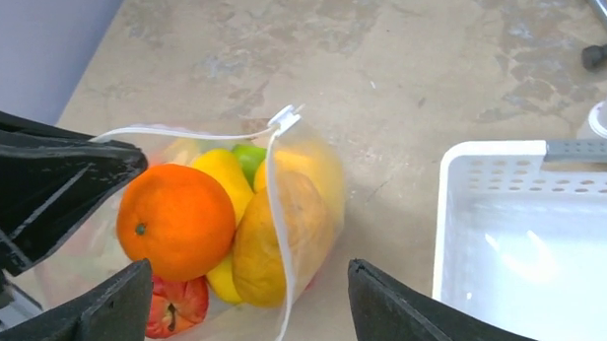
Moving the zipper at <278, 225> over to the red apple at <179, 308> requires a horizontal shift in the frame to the left.
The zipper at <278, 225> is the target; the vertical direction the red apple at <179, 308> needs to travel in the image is up.
